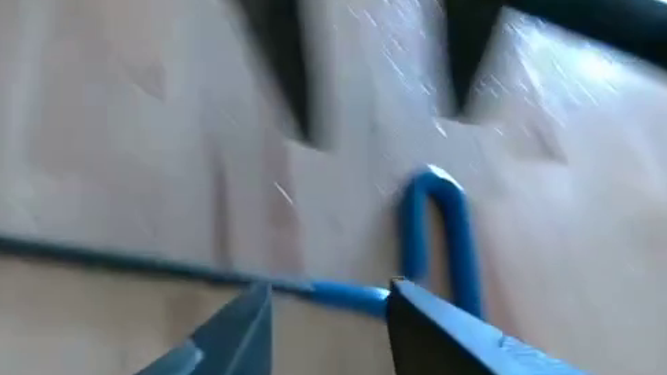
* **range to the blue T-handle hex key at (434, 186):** 0.173 metres
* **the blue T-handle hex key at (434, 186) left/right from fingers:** right: 0.045 metres
